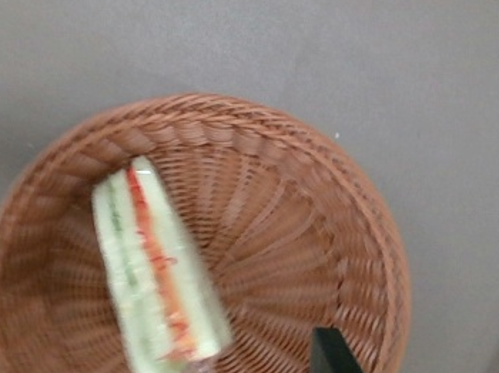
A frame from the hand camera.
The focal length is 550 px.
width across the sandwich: 2.3 inches
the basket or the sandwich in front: the sandwich
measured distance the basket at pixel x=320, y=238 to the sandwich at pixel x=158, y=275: 5.6 inches
